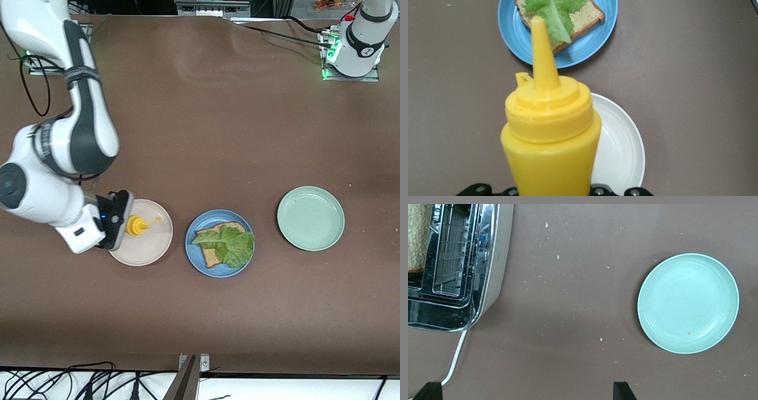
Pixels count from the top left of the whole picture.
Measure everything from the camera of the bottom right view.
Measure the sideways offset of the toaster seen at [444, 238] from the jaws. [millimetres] 131 millimetres left
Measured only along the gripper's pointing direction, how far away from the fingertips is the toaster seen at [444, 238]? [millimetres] about 240 millimetres
